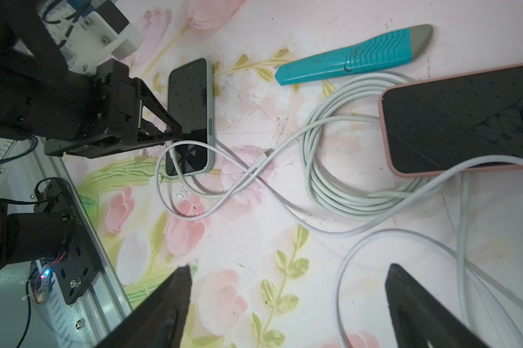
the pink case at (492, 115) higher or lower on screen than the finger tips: Higher.
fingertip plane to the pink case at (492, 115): 11cm.
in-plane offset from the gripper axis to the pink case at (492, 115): Right by 16cm and up by 3cm.
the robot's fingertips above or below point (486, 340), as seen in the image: Above.
